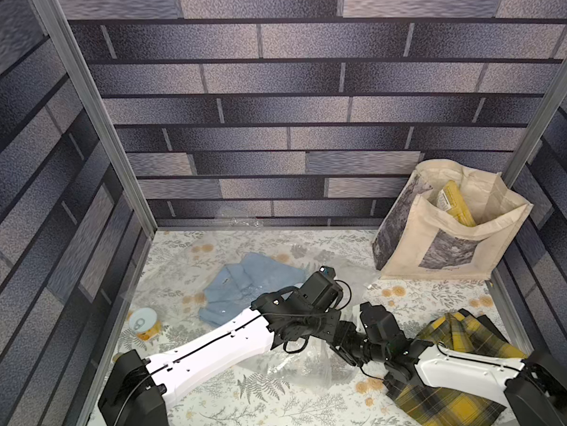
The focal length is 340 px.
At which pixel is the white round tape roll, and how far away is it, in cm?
(142, 320), 93.4 cm
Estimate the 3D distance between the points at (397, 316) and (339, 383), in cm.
27.2
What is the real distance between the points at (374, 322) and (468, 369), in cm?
18.9
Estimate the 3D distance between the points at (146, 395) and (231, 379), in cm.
49.7
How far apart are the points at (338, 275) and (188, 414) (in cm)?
57.7
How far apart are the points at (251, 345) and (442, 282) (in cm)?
78.0
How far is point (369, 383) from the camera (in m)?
0.881
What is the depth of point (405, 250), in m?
1.007
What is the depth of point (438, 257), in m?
0.979
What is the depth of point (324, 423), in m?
0.825
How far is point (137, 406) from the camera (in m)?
0.418
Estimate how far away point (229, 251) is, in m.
1.173
